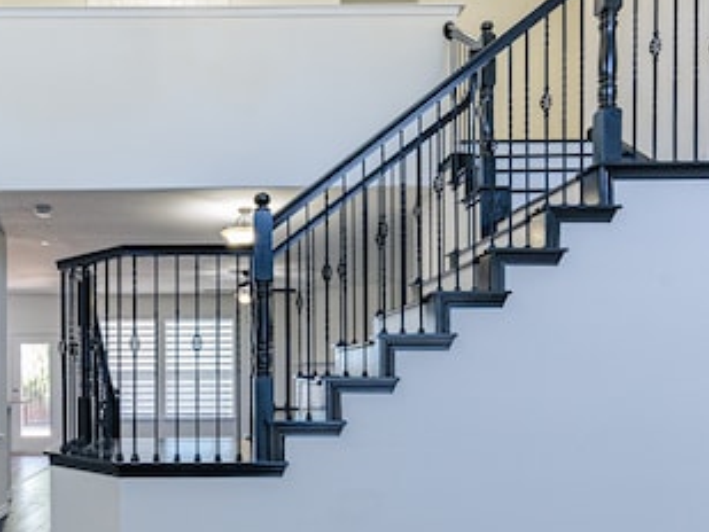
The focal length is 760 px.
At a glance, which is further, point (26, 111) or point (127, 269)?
point (127, 269)

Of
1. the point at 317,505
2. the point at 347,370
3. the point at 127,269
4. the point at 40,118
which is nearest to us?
the point at 317,505

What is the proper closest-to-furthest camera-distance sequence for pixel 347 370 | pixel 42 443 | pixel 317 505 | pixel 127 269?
pixel 317 505
pixel 347 370
pixel 127 269
pixel 42 443

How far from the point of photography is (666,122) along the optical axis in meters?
4.99

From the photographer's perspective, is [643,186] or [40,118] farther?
[40,118]

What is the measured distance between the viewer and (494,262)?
342 centimetres

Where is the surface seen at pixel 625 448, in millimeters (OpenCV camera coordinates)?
(1207, 819, 3389)

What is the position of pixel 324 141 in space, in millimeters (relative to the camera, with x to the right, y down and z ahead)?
(-214, -866, 5318)

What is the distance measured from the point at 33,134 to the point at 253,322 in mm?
2715

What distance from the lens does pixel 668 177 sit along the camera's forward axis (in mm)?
3479

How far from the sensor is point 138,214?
20.2ft

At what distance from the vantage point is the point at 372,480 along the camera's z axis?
3360 mm

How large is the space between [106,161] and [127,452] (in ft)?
7.76

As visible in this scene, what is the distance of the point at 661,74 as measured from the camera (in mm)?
5044

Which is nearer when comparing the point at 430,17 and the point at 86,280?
the point at 86,280

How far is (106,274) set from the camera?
376 cm

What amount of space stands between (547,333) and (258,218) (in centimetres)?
140

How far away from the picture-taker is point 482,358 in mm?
3409

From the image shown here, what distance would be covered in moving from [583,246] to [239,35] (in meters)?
3.03

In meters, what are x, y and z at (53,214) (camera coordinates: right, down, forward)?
(-2.43, -0.41, 6.06)

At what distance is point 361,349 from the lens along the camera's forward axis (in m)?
3.87

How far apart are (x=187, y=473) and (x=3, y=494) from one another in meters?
4.63

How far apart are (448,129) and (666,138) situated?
4.53 feet
